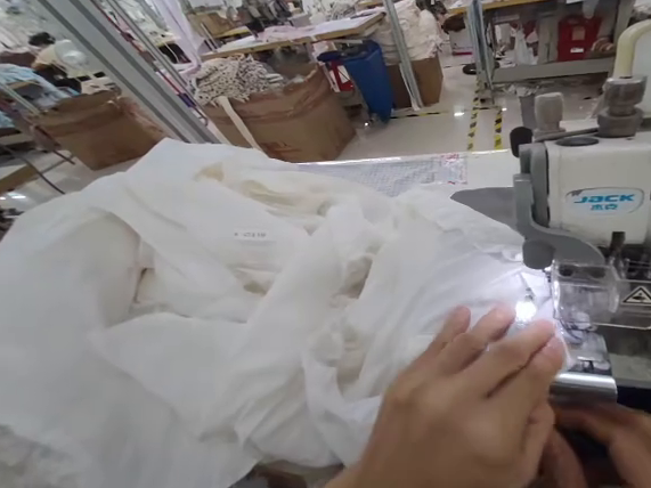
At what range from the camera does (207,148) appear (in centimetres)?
53.6

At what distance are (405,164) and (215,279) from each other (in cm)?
37.6

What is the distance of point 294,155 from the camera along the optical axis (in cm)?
192.9

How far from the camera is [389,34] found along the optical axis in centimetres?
176.6

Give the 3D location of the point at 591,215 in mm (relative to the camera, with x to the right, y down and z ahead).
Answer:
(128, -16, 150)

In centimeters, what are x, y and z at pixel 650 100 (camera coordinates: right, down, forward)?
(17.8, -10.3, 14.8)

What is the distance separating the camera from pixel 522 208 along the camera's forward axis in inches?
6.18

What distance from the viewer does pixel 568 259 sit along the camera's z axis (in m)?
0.159

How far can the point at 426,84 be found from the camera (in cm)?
215.4

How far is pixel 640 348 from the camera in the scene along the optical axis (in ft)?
0.689

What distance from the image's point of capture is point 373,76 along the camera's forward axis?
181.7 centimetres

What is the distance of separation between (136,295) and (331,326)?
30.6 centimetres

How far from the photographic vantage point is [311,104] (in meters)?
1.735

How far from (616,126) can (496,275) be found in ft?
0.489

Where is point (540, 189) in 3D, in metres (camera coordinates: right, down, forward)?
(0.103, -0.034, 0.152)

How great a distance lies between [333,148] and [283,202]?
1569 millimetres
